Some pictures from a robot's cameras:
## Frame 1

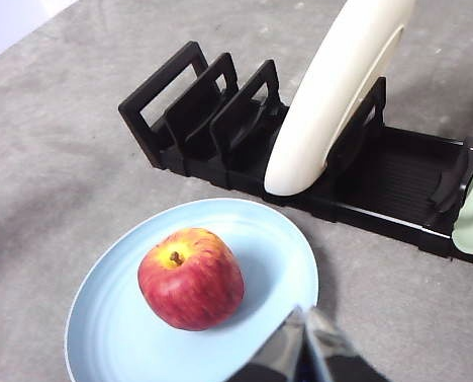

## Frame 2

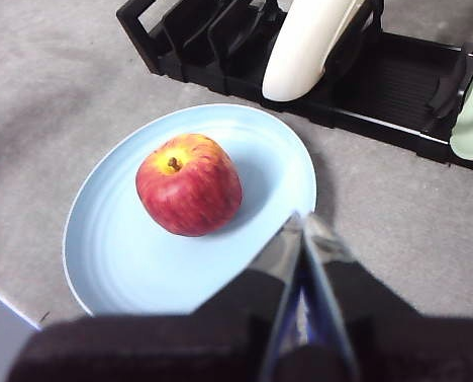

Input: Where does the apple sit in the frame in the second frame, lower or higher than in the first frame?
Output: Higher.
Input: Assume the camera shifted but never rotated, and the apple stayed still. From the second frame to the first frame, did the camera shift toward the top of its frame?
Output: Yes.
